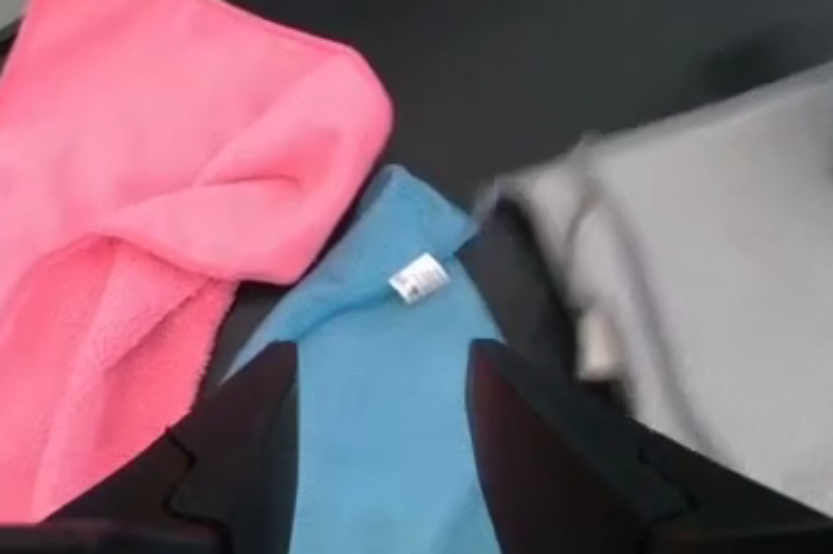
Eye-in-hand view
> How far vertically does the blue towel at pixel 369,427 sit from the gripper's forward line, in the gripper's own frame?
down 11.0 centimeters
> What advance is still needed to bring the fingertips level with the blue towel at pixel 369,427?
about 15.2 centimeters
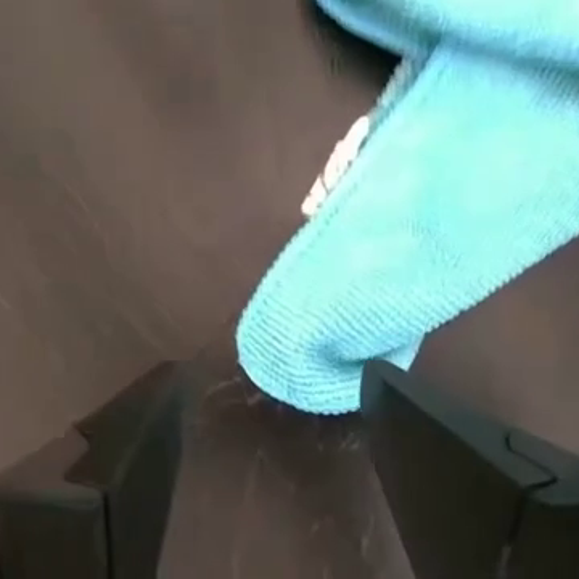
> How far vertically does the towel at pixel 476,242 sit from the gripper's forward line, in the gripper's own frame?
up 2.1 centimeters
> What advance is still needed to bring the fingertips level with the towel at pixel 476,242?
about 3.6 centimeters
